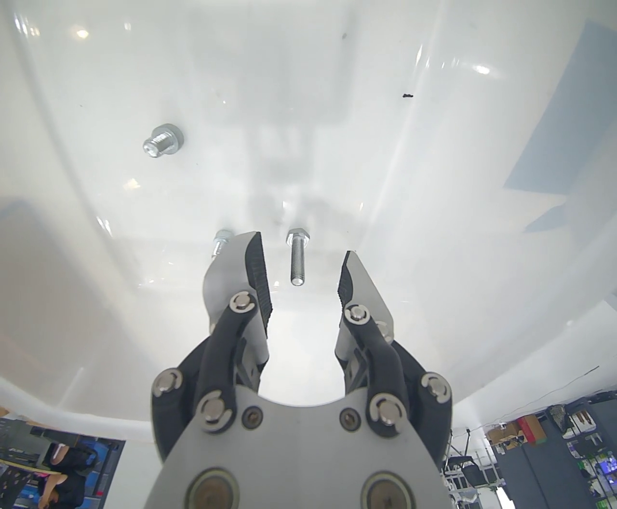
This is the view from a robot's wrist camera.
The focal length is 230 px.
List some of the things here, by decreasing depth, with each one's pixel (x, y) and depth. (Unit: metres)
1. silver metal bolt: [222, 237]; 0.147 m
2. silver metal bolt: [297, 238]; 0.142 m
3. silver metal bolt: [165, 139]; 0.102 m
4. silver metal bolt: [437, 385]; 0.071 m
5. silver metal bolt: [168, 380]; 0.069 m
6. silver metal bolt: [389, 413]; 0.058 m

